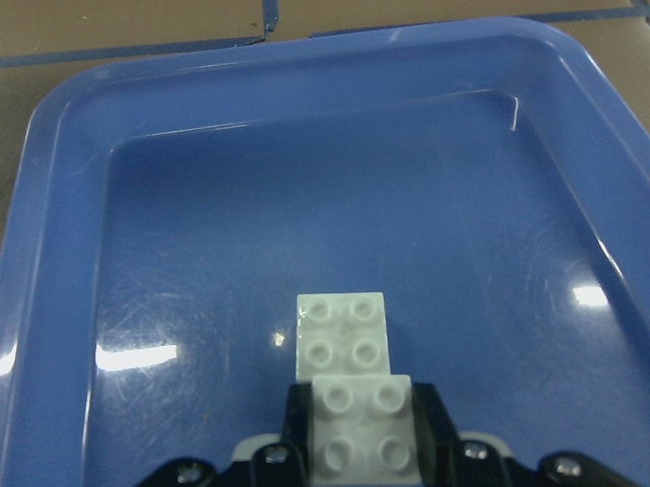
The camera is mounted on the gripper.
What's the camera's distance to the spot at pixel (285,385)?
[1] 171.6 centimeters [2] 37.8 centimeters [3] 17.7 centimeters [4] 80.5 centimeters

3

So how far away from us is the spot at pixel (147,390) in this picture?
[1] 28.8 centimeters [2] 6.7 centimeters [3] 10.9 centimeters [4] 17.7 centimeters

4

From where this photo was taken, how far away is the spot at pixel (85,424)?
[1] 24.3 centimeters [2] 17.0 centimeters

2

The spot at pixel (441,376) and the spot at pixel (464,465): which is further from the camera?
[1] the spot at pixel (441,376) [2] the spot at pixel (464,465)

1

Report the depth value at the spot at pixel (627,159).
[1] 35.1 centimeters [2] 19.2 centimeters

2

Q: distance between the spot at pixel (147,390) and the spot at pixel (285,385)?
[1] 2.8 centimeters [2] 5.2 centimeters [3] 0.8 centimeters [4] 1.5 centimeters

2

How far away from the viewer does the spot at pixel (45,149) sit?
[1] 20.5 centimeters [2] 38.2 centimeters [3] 71.2 centimeters [4] 132.4 centimeters

1

How distant is the spot at pixel (464,465) from the spot at pixel (45,149)?
[1] 12.0 centimeters [2] 20.4 centimeters

2

